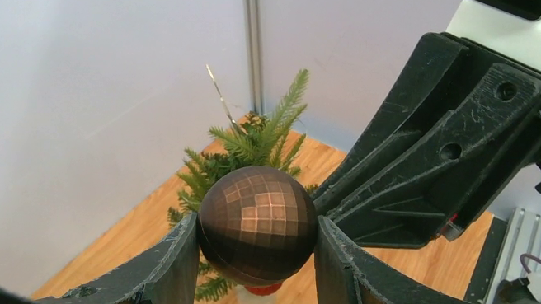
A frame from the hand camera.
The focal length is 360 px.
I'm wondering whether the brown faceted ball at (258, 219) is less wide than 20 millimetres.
no

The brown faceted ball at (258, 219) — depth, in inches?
5 inches

